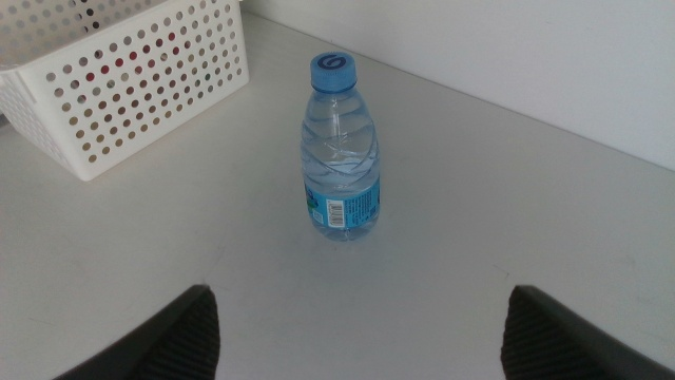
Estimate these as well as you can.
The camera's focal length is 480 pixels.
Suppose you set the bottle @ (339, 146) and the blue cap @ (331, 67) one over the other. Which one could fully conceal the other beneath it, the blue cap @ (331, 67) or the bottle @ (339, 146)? the bottle
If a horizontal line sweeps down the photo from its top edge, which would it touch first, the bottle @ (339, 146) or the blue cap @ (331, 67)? the blue cap
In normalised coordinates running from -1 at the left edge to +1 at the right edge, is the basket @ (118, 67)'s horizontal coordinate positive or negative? negative
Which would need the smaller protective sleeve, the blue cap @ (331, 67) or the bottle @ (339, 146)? the blue cap
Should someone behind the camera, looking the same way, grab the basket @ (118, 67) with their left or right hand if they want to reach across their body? right
